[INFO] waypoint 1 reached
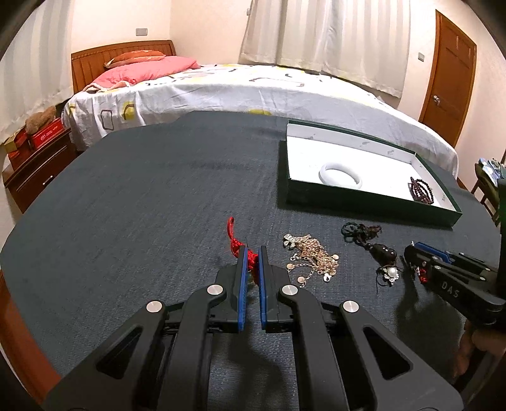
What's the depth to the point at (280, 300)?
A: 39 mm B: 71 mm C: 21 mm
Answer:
B
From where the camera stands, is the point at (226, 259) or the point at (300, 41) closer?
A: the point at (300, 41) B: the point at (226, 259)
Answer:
B
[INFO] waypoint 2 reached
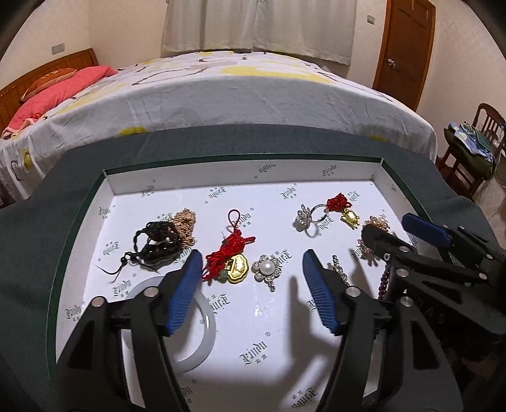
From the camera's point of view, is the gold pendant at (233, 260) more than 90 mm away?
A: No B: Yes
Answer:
B
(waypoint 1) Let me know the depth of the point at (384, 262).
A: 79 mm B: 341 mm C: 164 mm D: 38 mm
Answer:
C
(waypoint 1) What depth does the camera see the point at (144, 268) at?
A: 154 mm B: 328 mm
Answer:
A
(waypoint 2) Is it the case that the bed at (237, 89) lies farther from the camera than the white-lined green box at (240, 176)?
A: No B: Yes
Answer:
B
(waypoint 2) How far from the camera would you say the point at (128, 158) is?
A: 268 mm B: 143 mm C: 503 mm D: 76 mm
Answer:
A
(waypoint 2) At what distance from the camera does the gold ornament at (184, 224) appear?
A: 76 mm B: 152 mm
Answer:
B
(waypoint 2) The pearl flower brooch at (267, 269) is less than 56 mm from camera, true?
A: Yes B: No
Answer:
B
